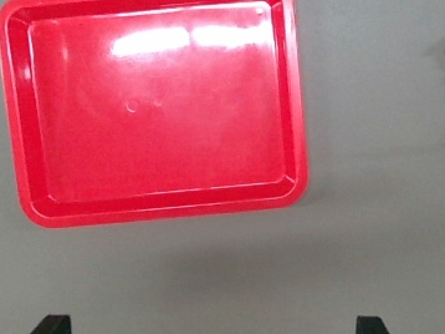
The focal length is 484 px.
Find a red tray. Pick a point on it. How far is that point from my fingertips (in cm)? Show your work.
Where the fingertips would meet: pixel (214, 326), depth ≈ 16.4 cm
Red tray: pixel (18, 115), depth ≈ 54.1 cm
Ahead = object depth − fingertip depth = 54.1 − 16.4 = 37.7 cm
Right of the fingertips ≈ -24.6 cm
Down from the fingertips ≈ -9.4 cm
Distance = √(ahead² + right² + down²) = √(37.7² + (-24.6)² + (-9.4)²) = 46.0 cm
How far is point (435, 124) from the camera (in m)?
0.576
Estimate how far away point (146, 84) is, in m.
0.567
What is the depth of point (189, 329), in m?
0.597
